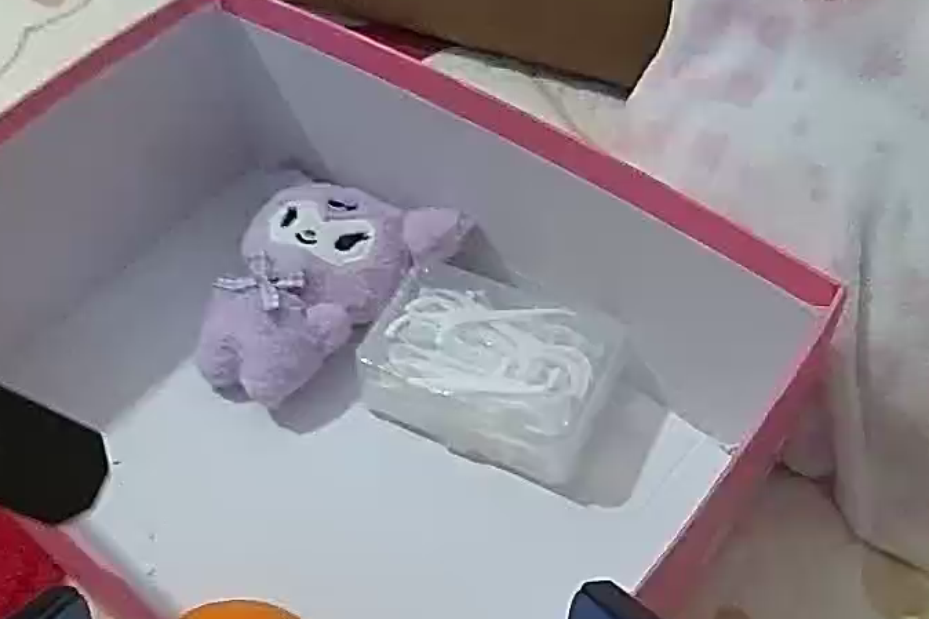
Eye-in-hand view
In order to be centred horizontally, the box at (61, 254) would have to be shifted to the right.
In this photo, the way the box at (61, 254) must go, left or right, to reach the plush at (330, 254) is right.
